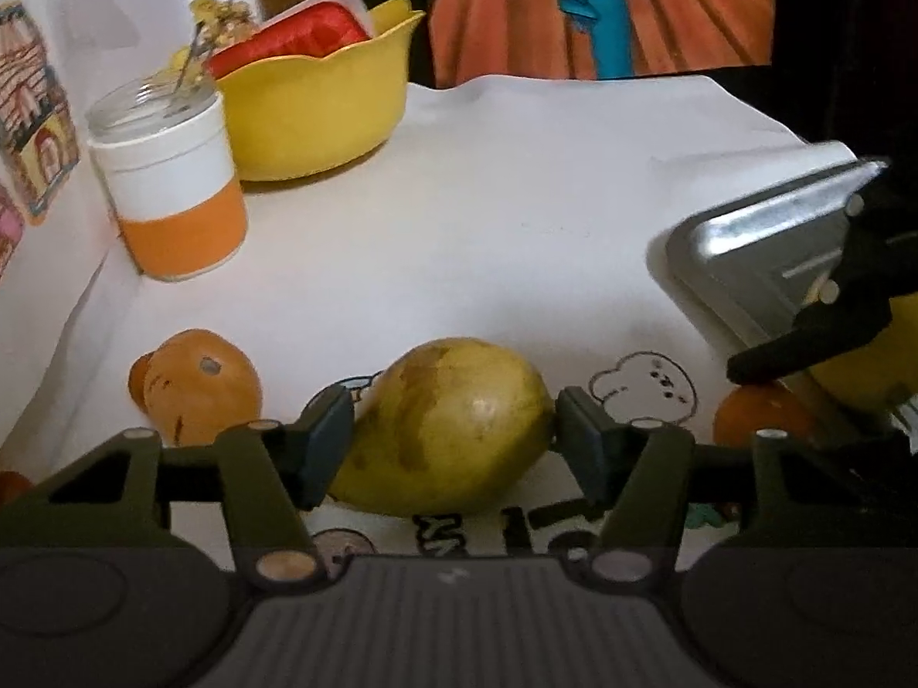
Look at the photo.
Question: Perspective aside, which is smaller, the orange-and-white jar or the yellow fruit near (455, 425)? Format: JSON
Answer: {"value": "yellow fruit"}

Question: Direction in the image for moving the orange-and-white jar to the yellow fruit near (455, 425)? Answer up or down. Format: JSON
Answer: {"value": "down"}

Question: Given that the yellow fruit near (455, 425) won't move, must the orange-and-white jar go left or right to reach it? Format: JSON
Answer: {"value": "right"}

